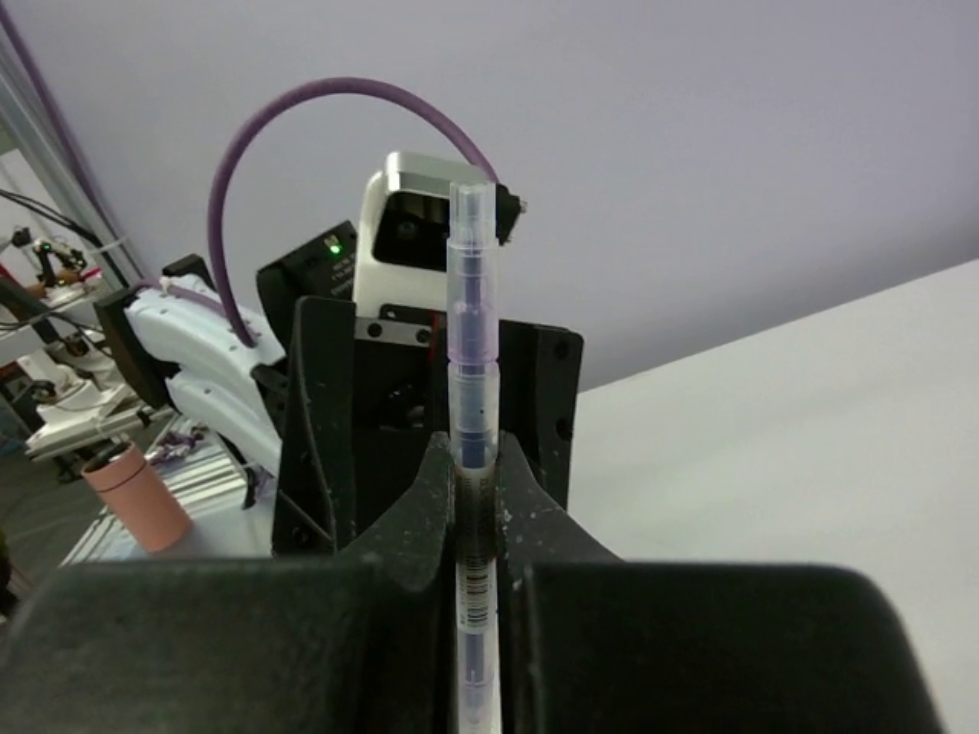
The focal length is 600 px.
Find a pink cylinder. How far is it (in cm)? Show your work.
Location: (135, 496)
Opposite edges: (103, 452), (175, 544)
Apparent span = √((175 - 103)² + (544 - 452)²) = 117 px
Actual span ≈ 14.4 cm
Distance = focal length × actual span / apparent span = 600 × 14.4 / 117 = 73.8 cm
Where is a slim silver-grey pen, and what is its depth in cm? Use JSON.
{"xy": [471, 384], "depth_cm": 11.3}
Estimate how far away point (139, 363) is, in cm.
49.8
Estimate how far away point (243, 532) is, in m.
0.726
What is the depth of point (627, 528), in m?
0.524
